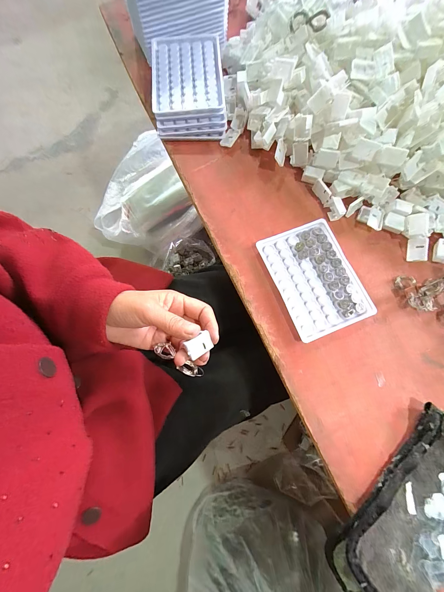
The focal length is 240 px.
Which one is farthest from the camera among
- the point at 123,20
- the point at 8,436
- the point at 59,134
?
the point at 59,134

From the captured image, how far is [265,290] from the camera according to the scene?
0.943ft

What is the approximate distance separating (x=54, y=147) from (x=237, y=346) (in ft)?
3.603

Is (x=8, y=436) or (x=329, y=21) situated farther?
(x=329, y=21)

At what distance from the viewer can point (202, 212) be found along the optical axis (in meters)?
0.313

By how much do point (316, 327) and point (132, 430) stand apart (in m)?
0.253

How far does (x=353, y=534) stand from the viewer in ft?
0.724

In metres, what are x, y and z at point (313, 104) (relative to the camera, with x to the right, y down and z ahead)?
(0.110, -0.230, 0.292)

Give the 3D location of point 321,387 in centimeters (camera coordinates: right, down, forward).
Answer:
(10.6, 9.7, 25.8)

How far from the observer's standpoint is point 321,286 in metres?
0.286

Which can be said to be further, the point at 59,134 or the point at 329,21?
the point at 59,134

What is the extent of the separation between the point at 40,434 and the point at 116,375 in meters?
0.103

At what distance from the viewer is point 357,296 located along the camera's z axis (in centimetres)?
27.7

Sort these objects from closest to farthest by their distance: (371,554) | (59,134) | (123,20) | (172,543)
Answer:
(371,554), (123,20), (172,543), (59,134)

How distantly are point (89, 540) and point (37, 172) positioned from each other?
1.129m

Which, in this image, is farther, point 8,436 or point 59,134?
point 59,134

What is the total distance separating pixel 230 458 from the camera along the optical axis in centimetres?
71.3

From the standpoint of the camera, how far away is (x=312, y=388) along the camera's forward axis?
0.257 meters

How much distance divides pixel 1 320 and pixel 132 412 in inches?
6.89

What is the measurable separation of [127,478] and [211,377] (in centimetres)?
15.3

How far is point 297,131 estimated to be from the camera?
300mm

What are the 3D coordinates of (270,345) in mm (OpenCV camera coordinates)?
(54, 55, 269)

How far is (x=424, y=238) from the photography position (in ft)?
0.931
